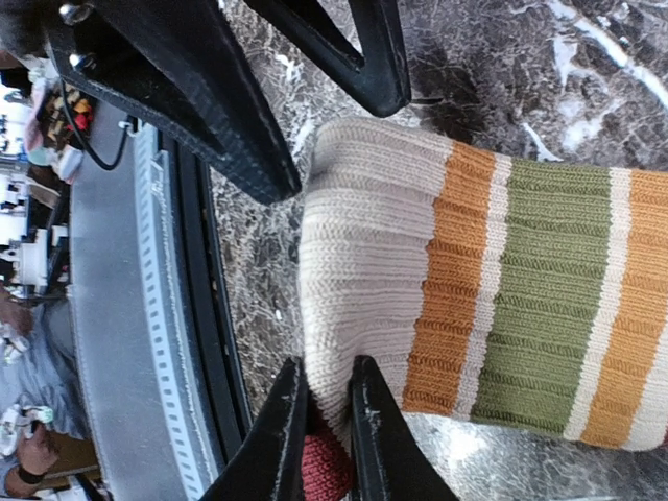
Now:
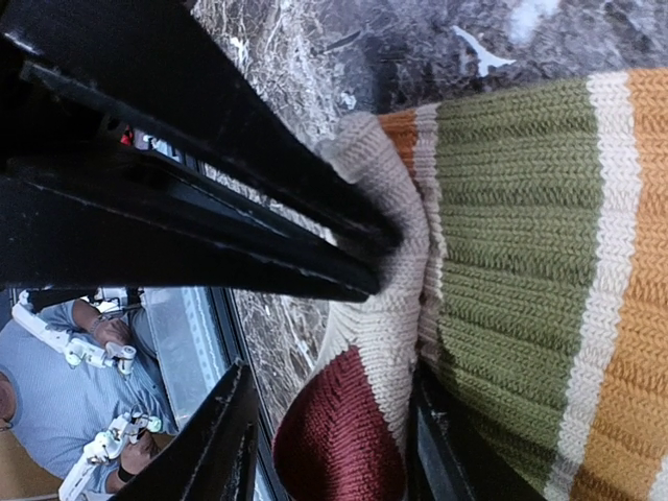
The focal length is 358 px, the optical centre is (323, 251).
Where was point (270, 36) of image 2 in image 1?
hidden
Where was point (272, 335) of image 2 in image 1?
[279, 339]
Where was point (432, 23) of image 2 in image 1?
[507, 115]
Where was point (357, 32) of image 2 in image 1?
[439, 99]
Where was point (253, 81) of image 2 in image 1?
[303, 102]
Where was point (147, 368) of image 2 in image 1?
[57, 366]
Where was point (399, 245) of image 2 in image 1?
moved
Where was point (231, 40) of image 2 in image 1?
[277, 56]
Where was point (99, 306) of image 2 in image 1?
[14, 290]
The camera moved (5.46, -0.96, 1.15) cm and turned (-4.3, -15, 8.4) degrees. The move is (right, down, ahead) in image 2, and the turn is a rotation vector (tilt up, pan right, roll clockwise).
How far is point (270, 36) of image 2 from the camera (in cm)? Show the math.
Match in image 1: hidden, so can't triangulate
Depth by eye ≈ 13.4 cm
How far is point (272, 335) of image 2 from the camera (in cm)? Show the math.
Match in image 1: (279, 339)
Lens distortion: small
Without the rotation = (279, 339) rotated by (4.3, 15, -8.4) degrees = (384, 310)
Shift in x = 384 - 272 = 112 px
Pixels from centre = 384 - 323 = 61 px
Depth = (focal length * move right - pixels from centre * move ahead) / shift = (358 * 5.46 - 61 * 1.15) / 112 = (1954.68 - 70.15) / 112 = 1884.53 / 112 = 16.8 cm
